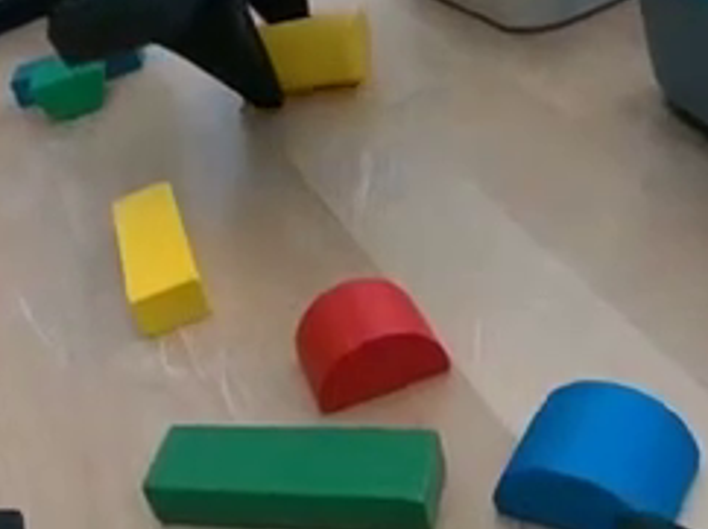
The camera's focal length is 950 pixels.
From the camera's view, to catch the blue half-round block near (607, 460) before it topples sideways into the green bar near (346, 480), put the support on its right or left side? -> Left
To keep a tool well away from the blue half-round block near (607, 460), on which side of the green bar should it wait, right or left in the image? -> Left
